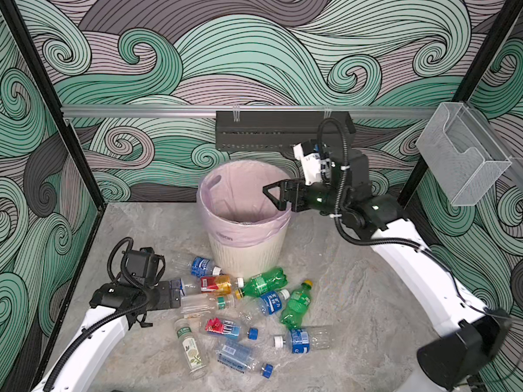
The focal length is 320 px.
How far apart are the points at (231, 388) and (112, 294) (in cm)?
43.9
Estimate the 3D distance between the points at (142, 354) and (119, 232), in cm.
46.6
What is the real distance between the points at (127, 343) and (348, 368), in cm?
60.7
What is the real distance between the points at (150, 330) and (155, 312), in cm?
5.3
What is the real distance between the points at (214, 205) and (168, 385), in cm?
51.3
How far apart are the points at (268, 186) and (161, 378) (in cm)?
56.6
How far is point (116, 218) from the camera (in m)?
1.19
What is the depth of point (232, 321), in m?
0.87
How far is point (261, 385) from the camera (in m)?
0.82
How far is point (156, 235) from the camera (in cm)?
113.6
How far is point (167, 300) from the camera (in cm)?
73.1
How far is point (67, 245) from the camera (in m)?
1.05
